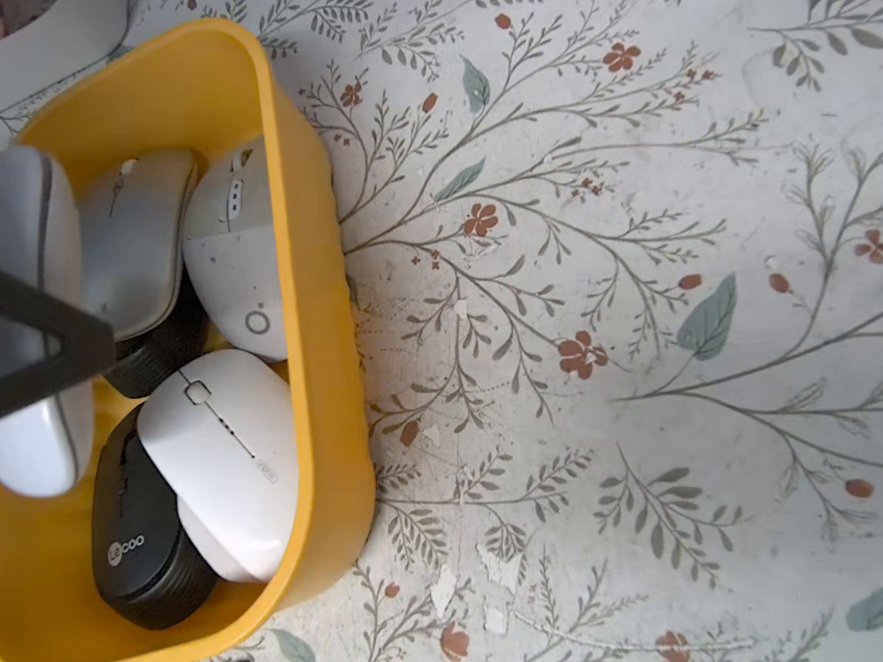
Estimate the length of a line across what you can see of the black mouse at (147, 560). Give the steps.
Real size ≈ 8.4 cm
Edge pixels: (102, 451), (174, 625)
Size in pixels = √((174 - 102)² + (625 - 451)²) = 188 px
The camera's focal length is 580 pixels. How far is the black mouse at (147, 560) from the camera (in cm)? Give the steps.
Depth = focal length × real size / size in pixels = 580 × 8.4 / 188 = 25.9 cm
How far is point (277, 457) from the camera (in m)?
0.225
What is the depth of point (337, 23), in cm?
32.4
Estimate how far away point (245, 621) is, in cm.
18.2
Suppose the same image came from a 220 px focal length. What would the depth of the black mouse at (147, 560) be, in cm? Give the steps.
Depth = focal length × real size / size in pixels = 220 × 8.4 / 188 = 9.8 cm
